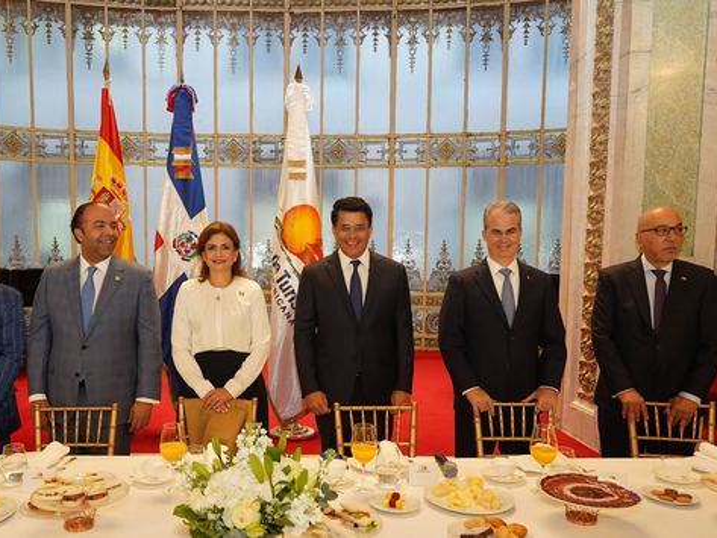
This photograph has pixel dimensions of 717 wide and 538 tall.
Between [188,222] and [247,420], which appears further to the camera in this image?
[188,222]

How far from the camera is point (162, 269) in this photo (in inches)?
190

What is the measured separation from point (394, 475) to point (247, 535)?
31.5 inches

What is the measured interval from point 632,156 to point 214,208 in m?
5.94

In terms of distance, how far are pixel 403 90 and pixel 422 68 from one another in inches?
15.2

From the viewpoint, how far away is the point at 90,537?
5.08 ft

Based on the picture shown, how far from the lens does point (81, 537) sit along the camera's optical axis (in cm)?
155

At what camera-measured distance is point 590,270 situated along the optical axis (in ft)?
15.2

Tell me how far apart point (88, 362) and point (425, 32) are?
7.26m

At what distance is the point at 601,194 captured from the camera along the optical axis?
4504mm

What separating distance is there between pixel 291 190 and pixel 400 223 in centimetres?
433

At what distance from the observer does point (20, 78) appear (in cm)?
775

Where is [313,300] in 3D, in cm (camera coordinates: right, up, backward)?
(-23, -16, -307)

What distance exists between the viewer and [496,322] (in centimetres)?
294

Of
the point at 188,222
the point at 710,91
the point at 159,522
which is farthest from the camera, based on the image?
the point at 188,222

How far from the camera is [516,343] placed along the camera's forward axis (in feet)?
9.61

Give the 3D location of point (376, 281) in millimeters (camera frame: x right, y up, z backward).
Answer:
(89, -61, -3064)

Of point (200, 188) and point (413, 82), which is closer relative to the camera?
point (200, 188)

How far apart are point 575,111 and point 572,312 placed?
1558 mm

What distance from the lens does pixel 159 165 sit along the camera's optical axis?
8.42 meters

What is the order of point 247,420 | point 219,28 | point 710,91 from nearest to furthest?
point 247,420 < point 710,91 < point 219,28

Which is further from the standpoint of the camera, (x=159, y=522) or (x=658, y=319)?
(x=658, y=319)

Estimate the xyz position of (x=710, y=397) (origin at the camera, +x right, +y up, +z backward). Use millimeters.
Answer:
(3527, -1297, -6343)
